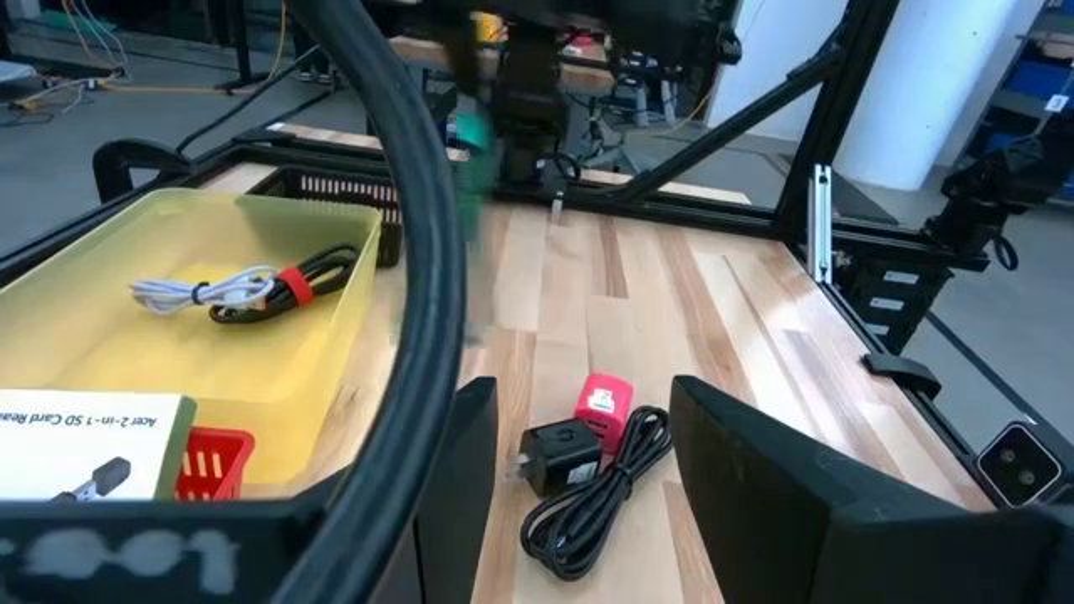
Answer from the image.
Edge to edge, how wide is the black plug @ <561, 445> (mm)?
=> 48 mm.
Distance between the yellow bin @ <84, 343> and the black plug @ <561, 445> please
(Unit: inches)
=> 13.0 in.
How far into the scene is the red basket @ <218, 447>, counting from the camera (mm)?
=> 249 mm.
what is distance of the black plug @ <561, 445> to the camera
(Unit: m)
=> 0.313 m.
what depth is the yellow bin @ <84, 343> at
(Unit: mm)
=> 365 mm.
